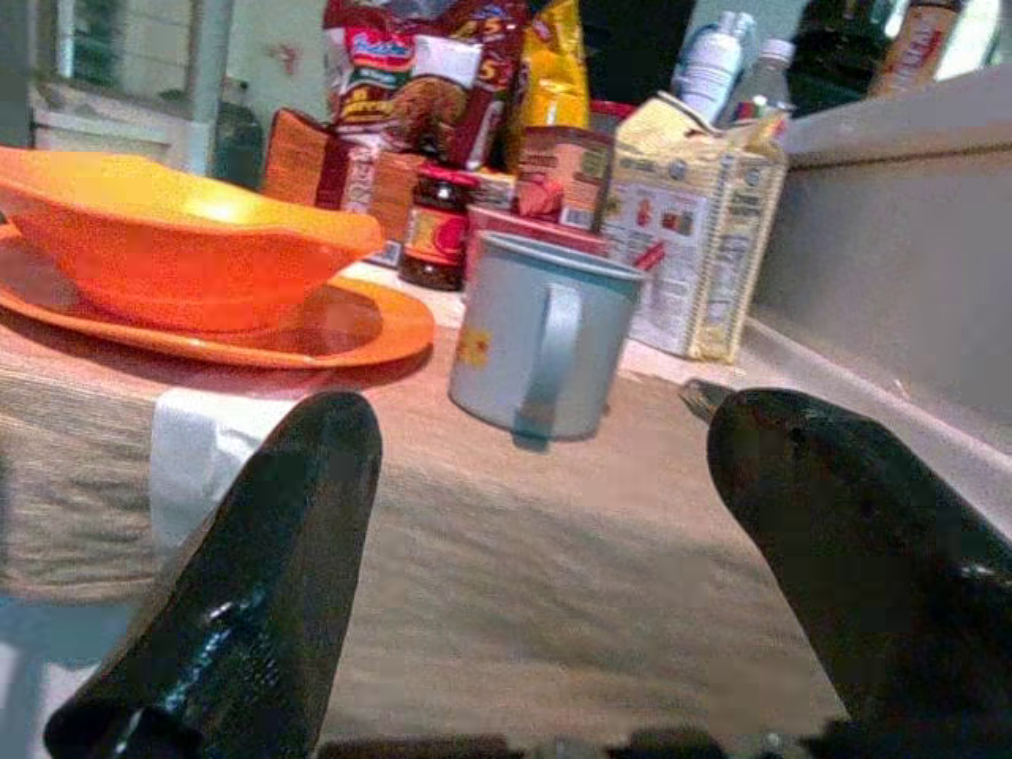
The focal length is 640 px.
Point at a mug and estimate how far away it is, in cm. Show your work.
Location: (538, 332)
Edge pixels: (463, 320), (619, 362)
Size in the image = √((619 − 463)² + (362 − 320)²) = 162 px
True size ≈ 7.3 cm
Distance from the camera = focal length × true size / size in the image = 640 × 7.3 / 162 = 28.8 cm
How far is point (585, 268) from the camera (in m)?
0.261
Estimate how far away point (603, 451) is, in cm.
28.9
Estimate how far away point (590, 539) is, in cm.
23.7
